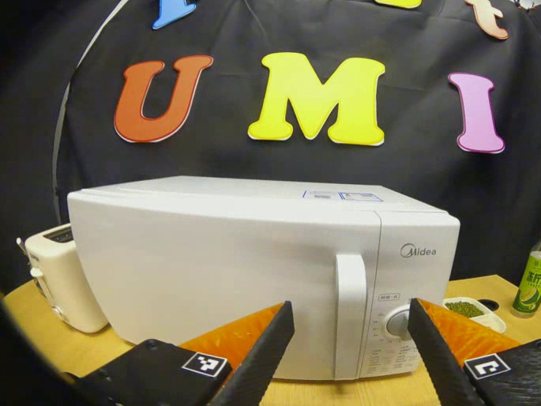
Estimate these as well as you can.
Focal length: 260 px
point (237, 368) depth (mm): 80
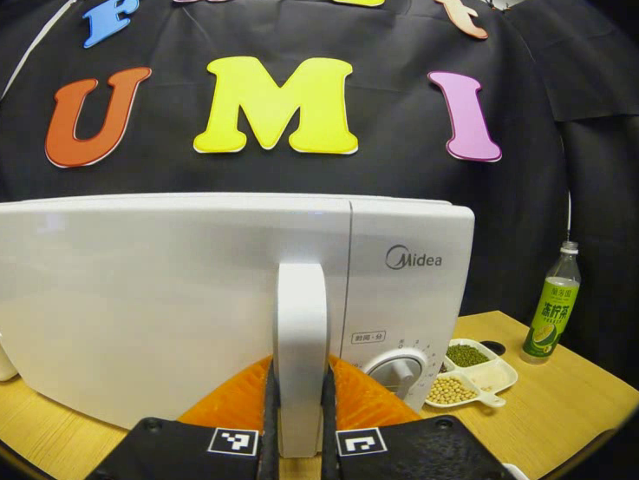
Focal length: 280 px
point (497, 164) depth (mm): 559
